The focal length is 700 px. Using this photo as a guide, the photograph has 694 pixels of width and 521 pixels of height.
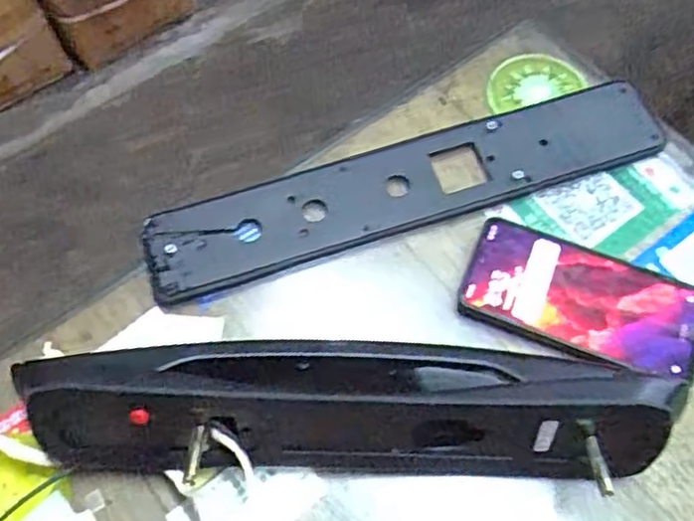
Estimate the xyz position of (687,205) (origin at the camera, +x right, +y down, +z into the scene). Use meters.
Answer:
(0.273, -0.044, 0.560)

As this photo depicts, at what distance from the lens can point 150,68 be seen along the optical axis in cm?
182.9

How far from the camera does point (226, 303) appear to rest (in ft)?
1.68

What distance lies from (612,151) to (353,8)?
1553mm

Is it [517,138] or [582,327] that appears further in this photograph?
[517,138]

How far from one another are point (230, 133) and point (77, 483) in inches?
51.98

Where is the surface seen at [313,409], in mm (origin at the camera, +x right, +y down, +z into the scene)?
(-19, 85, 401)

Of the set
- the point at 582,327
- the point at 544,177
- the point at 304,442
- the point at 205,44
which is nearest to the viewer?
the point at 304,442

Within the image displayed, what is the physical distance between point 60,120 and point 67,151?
0.11 metres

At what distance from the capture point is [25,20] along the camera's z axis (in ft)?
5.04

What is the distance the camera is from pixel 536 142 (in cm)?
57.6

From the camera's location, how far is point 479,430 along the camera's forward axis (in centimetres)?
41.4

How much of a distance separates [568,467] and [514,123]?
284 millimetres

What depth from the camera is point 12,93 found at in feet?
5.55

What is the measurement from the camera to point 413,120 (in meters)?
0.60

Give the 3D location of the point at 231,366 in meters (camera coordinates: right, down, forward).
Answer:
(-0.070, 0.064, 0.425)

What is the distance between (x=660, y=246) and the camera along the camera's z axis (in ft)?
1.77

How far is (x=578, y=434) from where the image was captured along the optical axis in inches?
16.45

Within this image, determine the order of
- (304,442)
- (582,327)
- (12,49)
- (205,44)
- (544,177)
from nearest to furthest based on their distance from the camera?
(304,442) → (582,327) → (544,177) → (12,49) → (205,44)

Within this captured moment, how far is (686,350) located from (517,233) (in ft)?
0.46

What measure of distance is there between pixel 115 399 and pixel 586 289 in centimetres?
32.3

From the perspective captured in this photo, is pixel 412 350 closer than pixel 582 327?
Yes

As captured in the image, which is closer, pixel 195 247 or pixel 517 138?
pixel 195 247
